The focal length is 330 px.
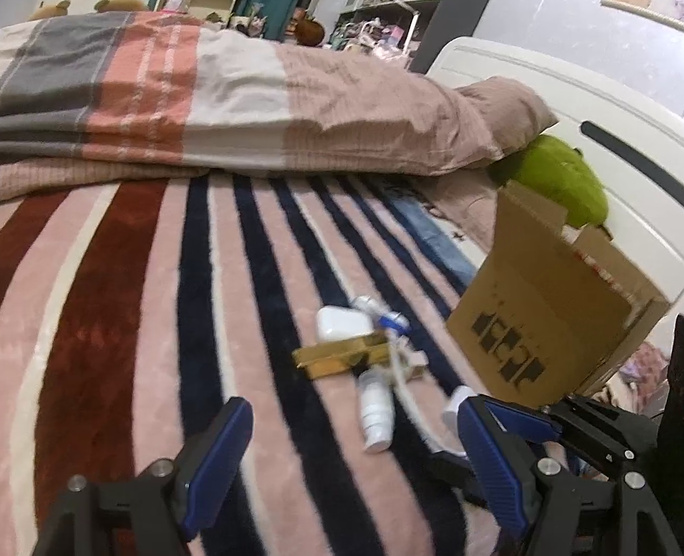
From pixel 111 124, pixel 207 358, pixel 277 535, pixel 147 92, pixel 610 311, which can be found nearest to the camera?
pixel 277 535

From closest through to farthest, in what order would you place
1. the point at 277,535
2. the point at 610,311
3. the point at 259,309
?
the point at 277,535 < the point at 610,311 < the point at 259,309

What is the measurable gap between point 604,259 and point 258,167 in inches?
19.66

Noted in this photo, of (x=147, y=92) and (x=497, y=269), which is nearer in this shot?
(x=497, y=269)

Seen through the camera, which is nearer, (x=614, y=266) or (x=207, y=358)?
(x=207, y=358)

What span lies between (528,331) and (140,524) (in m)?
0.289

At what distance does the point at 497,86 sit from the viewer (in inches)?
24.05

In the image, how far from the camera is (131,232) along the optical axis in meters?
0.306

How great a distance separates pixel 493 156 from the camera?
0.570 metres

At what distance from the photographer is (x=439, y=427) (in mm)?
234

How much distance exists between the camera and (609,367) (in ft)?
0.673

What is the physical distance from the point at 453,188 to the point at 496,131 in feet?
0.563

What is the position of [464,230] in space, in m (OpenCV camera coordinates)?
(0.240, -0.097, 0.612)

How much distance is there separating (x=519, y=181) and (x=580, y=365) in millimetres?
649

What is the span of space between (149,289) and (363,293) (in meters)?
0.216

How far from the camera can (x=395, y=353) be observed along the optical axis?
0.263 m

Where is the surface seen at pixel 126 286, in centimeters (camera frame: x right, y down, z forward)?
(-19.0, 0.3, 24.4)

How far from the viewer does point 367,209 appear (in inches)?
21.86

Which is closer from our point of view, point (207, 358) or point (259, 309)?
point (207, 358)

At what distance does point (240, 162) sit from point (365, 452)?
43.5 cm

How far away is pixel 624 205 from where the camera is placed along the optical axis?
61.5 cm

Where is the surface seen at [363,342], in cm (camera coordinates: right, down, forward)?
(1.7, 5.2, 26.0)

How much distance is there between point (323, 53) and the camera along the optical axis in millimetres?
582
